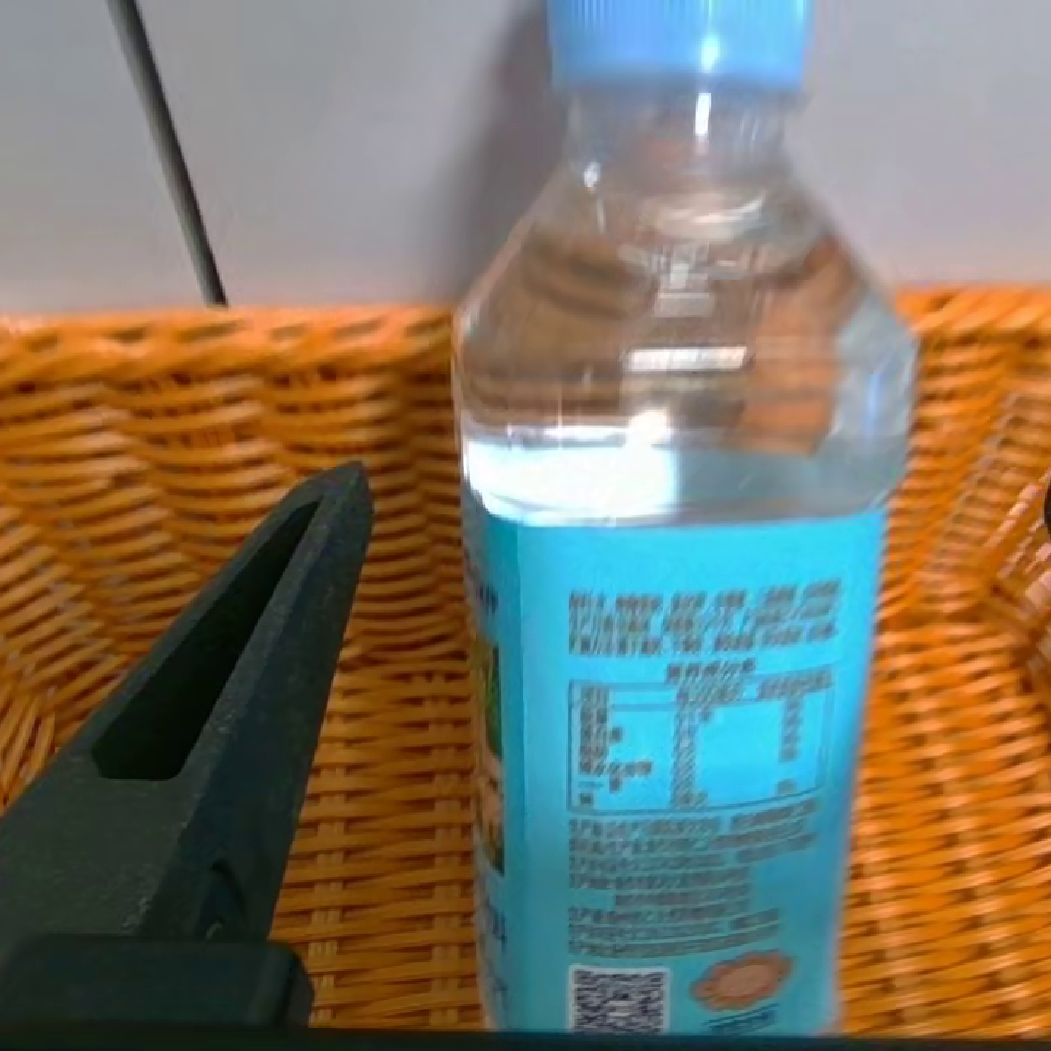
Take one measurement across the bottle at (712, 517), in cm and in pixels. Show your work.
True size ≈ 5.5 cm
Edge pixels: (463, 517), (883, 517)
Size in the image = 883 − 463 = 420 px
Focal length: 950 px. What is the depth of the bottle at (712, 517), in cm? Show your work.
Depth = focal length × true size ÷ size in the image = 950 × 5.5 ÷ 420 = 12.4 cm
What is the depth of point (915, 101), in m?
0.161
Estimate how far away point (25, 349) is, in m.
0.159
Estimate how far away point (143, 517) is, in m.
0.185
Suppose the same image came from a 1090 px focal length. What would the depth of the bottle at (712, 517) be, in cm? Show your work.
Depth = focal length × true size ÷ size in the image = 1090 × 5.5 ÷ 420 = 14.3 cm
